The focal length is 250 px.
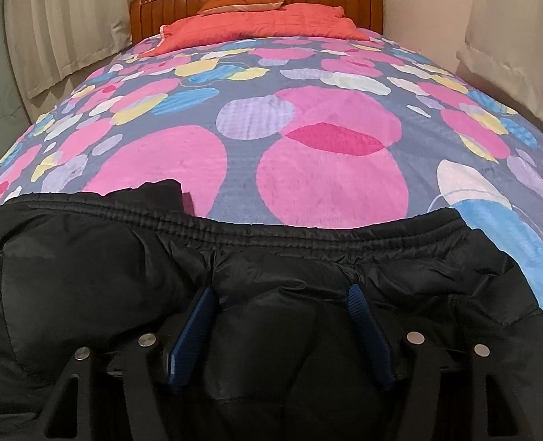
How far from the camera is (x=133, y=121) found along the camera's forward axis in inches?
10.99

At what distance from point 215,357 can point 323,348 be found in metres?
0.04

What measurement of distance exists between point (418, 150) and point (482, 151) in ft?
0.37

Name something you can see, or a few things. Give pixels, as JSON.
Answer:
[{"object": "small orange cushion", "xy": [242, 1]}]

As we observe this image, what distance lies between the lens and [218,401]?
7.0 cm

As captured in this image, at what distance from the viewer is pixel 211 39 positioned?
74.3cm

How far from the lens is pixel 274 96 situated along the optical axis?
0.27 meters

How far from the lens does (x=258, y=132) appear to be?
216mm

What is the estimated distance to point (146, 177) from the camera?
0.620 ft

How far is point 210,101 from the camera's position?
28.1cm

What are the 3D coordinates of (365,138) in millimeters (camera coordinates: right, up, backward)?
(84, 75, -203)

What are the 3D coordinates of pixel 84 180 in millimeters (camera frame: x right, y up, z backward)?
(-198, 44, -201)

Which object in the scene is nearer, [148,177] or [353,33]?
[148,177]

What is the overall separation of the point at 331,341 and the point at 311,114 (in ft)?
0.71

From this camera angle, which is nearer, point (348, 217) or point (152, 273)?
point (152, 273)

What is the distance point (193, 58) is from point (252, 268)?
26.21 inches

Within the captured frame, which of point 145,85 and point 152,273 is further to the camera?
point 145,85

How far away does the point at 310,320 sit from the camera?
10.3 cm
